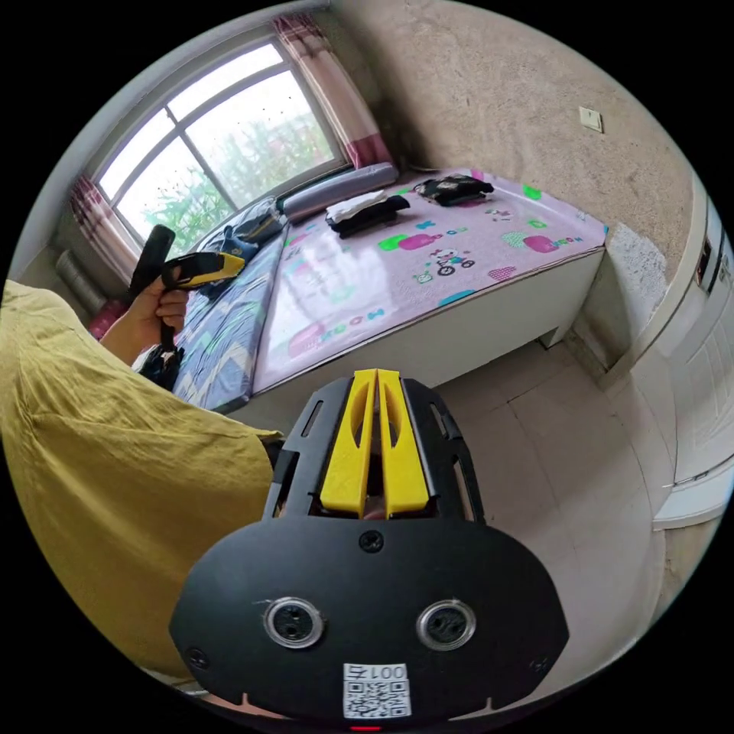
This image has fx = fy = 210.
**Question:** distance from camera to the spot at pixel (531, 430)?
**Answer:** 75.1 cm

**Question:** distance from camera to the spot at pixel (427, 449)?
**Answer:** 7.4 cm

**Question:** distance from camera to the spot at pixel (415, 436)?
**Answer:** 7.9 cm

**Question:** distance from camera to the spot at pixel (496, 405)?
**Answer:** 85.9 cm

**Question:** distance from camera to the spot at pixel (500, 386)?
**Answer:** 89.5 cm

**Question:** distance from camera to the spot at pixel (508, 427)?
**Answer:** 79.6 cm

